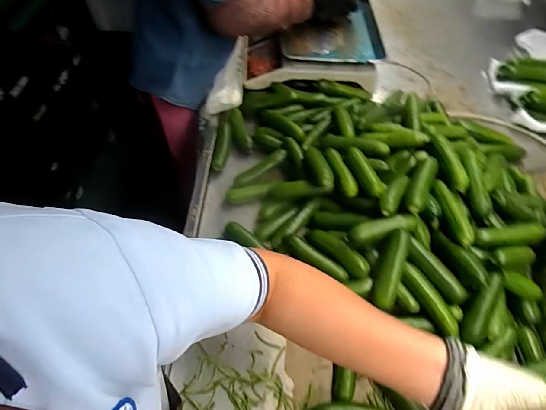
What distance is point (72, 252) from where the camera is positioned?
190mm

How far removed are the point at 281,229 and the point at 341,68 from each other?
1.337 ft

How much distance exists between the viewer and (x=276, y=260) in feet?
1.251

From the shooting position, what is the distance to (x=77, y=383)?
0.186m

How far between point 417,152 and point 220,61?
474 millimetres

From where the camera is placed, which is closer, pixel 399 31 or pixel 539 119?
pixel 539 119

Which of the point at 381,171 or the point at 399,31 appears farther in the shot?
the point at 399,31

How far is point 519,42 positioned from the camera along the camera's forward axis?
39.21 inches

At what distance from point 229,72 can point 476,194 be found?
565 millimetres

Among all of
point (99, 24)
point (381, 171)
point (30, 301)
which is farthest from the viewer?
point (99, 24)

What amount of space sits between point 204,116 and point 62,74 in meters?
0.893

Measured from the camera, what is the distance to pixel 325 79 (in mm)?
784

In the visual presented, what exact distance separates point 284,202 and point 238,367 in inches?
11.20

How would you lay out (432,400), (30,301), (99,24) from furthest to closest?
(99,24) > (432,400) > (30,301)

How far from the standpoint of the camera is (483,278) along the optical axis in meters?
0.489

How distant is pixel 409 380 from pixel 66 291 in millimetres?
290

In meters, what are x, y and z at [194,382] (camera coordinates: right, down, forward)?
(-0.113, 0.254, 0.494)

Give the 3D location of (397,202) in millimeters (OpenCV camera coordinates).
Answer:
(197, -4, 546)

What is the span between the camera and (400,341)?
1.048ft

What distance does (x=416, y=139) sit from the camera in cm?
63.1

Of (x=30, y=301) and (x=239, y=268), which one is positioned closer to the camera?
(x=30, y=301)

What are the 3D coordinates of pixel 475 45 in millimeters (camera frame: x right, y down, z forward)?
(629, -495, 1069)

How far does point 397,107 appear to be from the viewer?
0.756m
